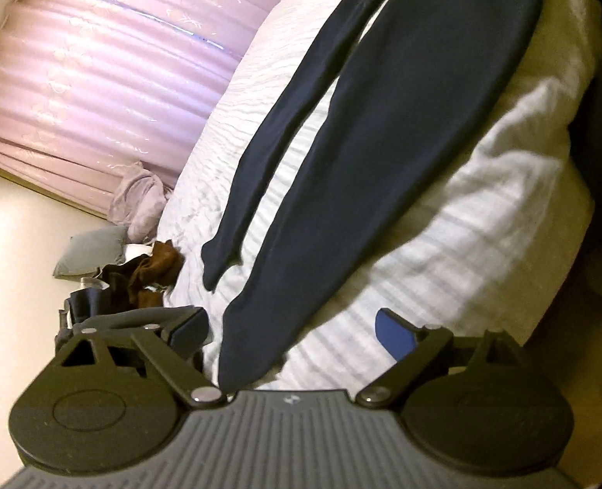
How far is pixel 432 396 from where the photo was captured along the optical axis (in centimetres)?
5.7

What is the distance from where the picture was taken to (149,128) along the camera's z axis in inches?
66.73

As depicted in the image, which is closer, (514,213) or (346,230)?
(514,213)

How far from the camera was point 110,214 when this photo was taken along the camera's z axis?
180.6 cm

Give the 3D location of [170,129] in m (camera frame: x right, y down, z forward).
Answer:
(-0.900, -0.805, 1.746)

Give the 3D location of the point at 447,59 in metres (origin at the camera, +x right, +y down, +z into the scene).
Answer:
(0.114, -0.142, 0.166)

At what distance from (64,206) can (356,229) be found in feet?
7.98

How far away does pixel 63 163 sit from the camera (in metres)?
1.56

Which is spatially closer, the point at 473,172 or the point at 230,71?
the point at 473,172

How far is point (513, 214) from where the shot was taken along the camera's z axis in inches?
5.37

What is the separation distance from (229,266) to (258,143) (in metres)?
0.19

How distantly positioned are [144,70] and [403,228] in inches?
81.11

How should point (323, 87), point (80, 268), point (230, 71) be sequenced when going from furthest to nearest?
1. point (230, 71)
2. point (80, 268)
3. point (323, 87)

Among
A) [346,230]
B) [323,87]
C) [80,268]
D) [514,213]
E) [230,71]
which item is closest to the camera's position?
[514,213]

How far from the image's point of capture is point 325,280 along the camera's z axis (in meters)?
0.22

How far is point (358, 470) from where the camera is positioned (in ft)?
0.13

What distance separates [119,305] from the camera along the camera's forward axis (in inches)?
18.31

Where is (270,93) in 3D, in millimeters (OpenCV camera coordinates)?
(-63, -320, 549)

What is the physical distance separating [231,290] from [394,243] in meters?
0.25

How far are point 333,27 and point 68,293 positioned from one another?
1558 mm

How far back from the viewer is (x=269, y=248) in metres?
0.31

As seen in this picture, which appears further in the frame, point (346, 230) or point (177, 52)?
point (177, 52)

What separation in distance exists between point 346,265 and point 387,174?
0.07 meters
